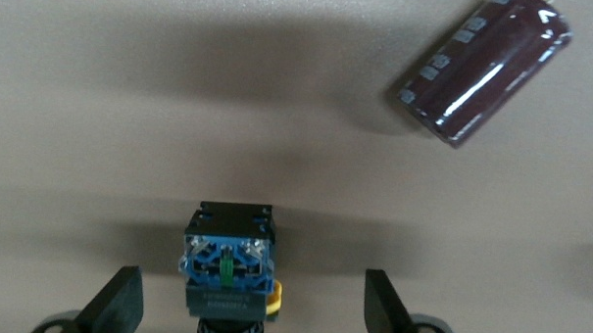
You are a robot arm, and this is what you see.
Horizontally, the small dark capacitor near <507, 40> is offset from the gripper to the right.
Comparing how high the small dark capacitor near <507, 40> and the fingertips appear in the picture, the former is higher.
